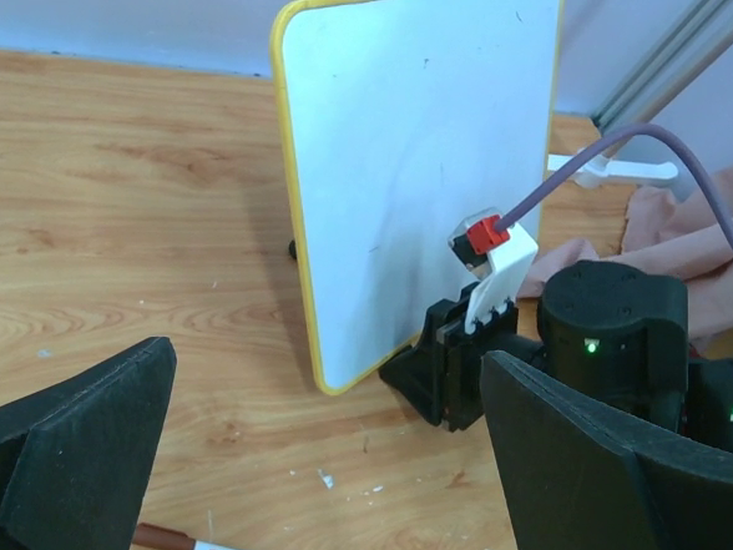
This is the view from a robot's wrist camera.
1. How far away does the surface at (569, 434) sit from the point where this was shot? Measure in cm. Reply in plain English.
9.7 cm from the camera.
2. Camera-to-surface at (160, 175) range? Measure in cm. Reply in plain English.
51.2 cm or so.
3. what is distance of the surface at (124, 205) to the camera
Measure in cm. Reply in plain English.
Approximately 47.5 cm.
4. quick check: the surface at (517, 427) or the surface at (377, 494) closer to cam? Reply in plain English.
The surface at (517, 427) is closer.
5. Of the surface at (231, 155) and the surface at (102, 257), which lies nearer to the camera? Reply in plain English.
Looks like the surface at (102, 257).
